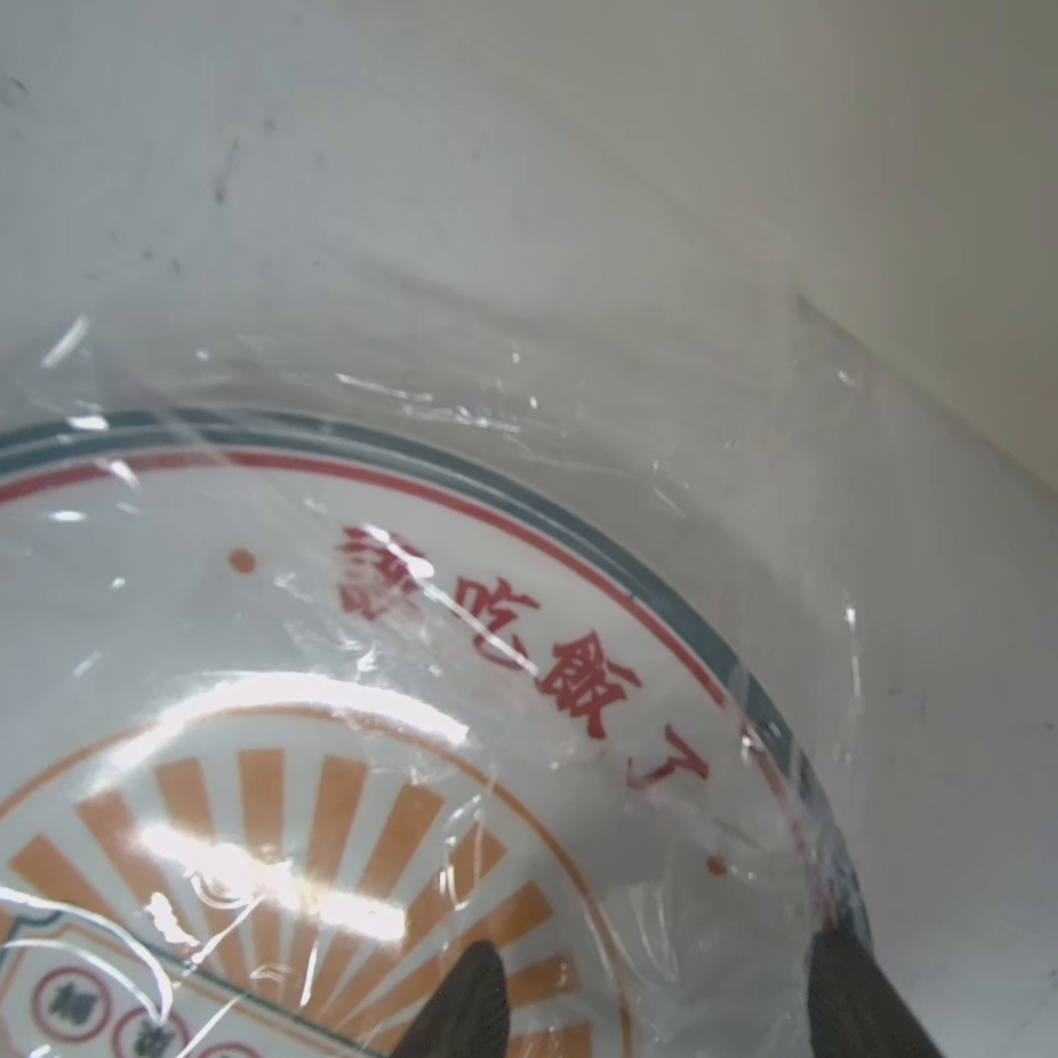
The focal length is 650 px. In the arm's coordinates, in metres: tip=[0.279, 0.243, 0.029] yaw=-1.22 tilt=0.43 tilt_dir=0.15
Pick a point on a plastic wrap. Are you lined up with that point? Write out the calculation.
Plastic wrap: pixel (550, 393)
Spot straight below the gripper: (581, 909)
Error right in the picture ≈ -0.005 m
Error up in the picture ≈ 0.079 m
Picture right, in the arm's axes = (cos(yaw), sin(yaw)) = (cos(-1.22), sin(-1.22)) = (0.344, -0.939)
Picture up, in the arm's axes = (-sin(yaw), cos(yaw)) = (0.939, 0.344)
Move = error right * picture right + error up * picture up = -0.005 * (0.344, -0.939) + 0.079 * (0.939, 0.344) = (0.072, 0.032) m
Target = tip + move = (0.279, 0.243) + (0.072, 0.032) = (0.351, 0.275) m
Distance to move = sqrt(0.072^2 + 0.032^2) = 0.079 m
Lined up (within 0.02 m)? 0.079 >= 0.02, so no
